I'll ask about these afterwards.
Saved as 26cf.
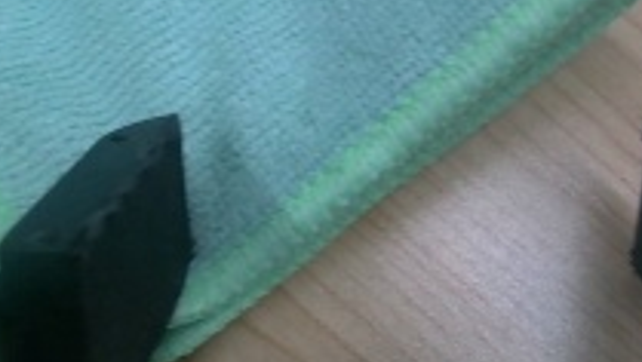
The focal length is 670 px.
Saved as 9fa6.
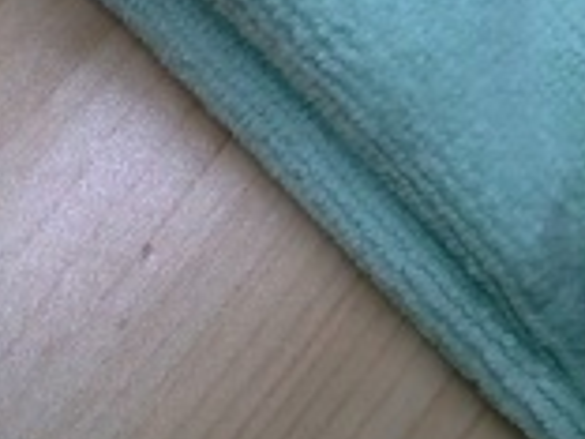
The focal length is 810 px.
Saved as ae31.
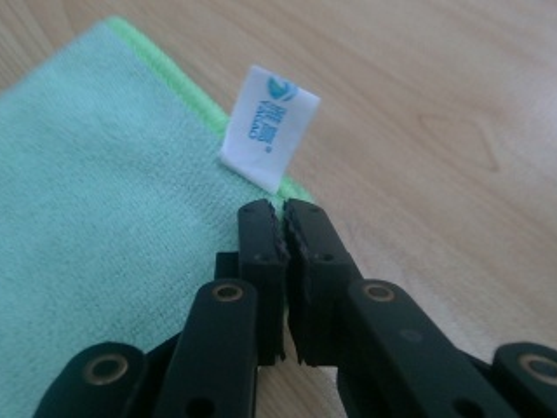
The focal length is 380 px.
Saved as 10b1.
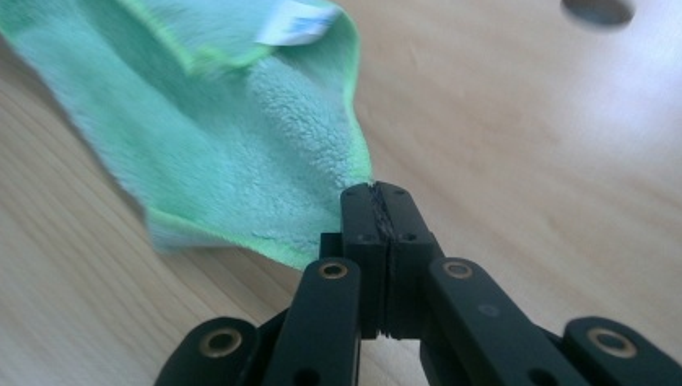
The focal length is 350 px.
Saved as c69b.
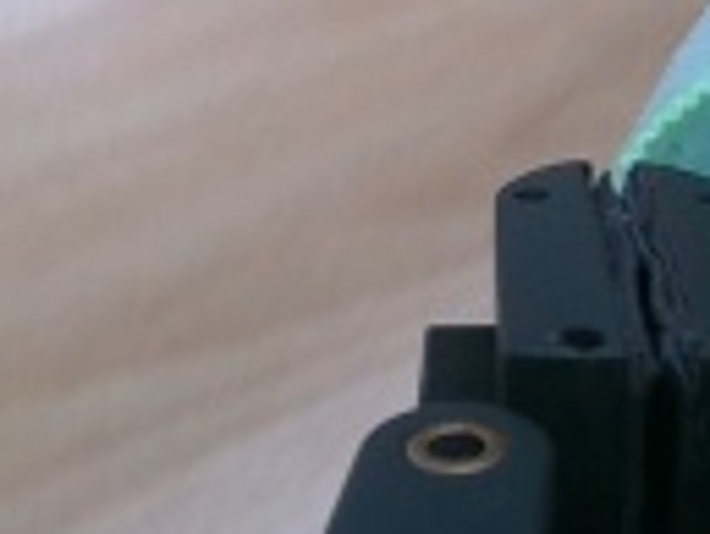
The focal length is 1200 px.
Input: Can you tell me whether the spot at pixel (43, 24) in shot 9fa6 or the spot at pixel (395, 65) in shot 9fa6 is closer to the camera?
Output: spot at pixel (395, 65) in shot 9fa6
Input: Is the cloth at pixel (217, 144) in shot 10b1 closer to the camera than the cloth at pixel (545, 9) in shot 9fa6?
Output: no
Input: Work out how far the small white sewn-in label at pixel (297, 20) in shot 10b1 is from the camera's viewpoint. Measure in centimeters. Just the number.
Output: 18.1
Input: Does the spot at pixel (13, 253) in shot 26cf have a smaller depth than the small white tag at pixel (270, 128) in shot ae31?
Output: yes
